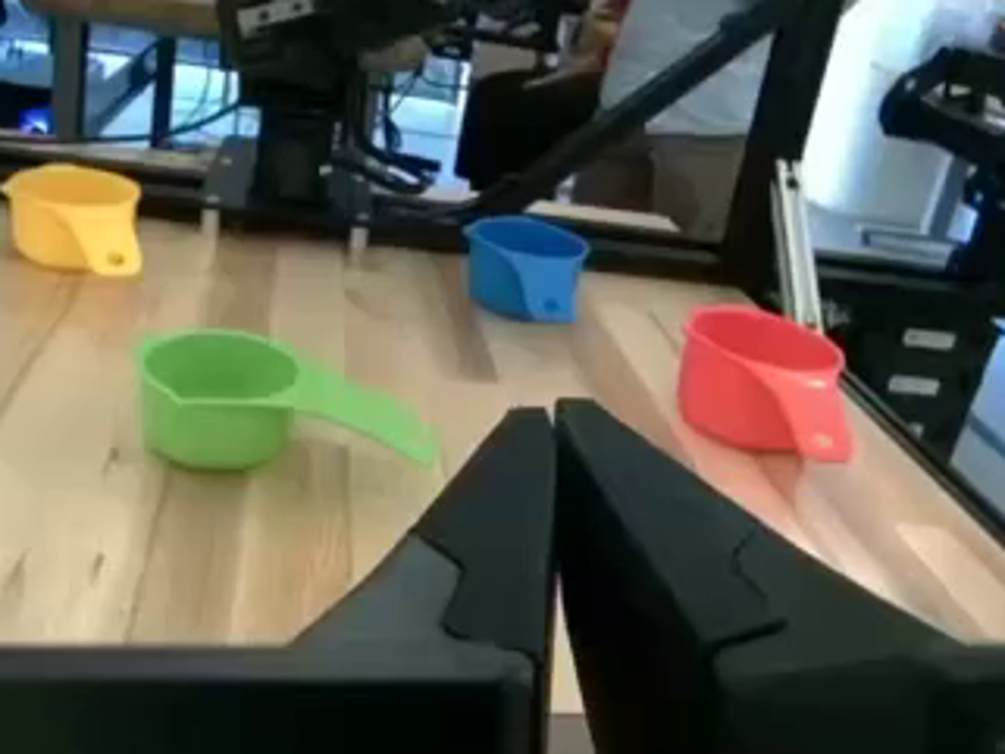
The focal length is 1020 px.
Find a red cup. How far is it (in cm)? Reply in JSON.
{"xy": [762, 367], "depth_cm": 52.6}
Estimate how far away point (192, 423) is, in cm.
42.3
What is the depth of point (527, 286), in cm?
64.6
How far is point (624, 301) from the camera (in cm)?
74.1
